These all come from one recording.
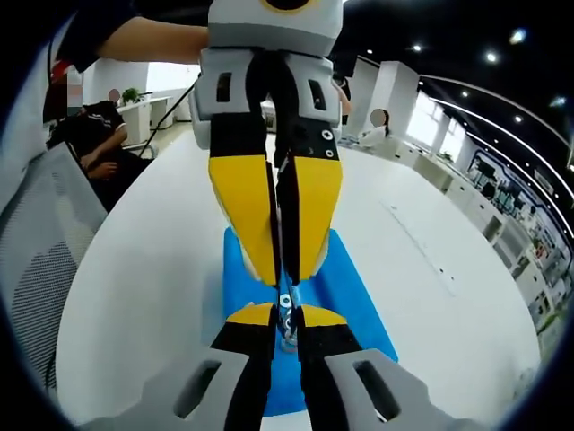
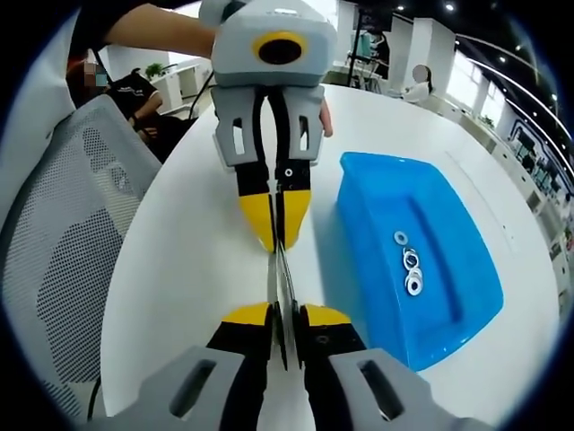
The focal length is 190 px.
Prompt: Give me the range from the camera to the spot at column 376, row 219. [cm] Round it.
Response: 17cm

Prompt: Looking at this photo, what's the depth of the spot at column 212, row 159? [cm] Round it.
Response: 23cm

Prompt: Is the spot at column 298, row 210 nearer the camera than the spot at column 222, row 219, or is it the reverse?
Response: The spot at column 298, row 210

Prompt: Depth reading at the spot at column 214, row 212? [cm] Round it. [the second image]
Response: 18cm

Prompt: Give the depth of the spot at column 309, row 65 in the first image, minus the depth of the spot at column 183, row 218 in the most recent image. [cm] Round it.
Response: -8cm

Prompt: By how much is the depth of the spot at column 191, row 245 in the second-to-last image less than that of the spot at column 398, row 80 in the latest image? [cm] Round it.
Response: 256cm

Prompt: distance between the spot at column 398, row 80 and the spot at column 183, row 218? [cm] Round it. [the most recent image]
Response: 472cm

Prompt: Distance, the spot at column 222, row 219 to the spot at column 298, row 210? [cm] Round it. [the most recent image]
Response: 8cm

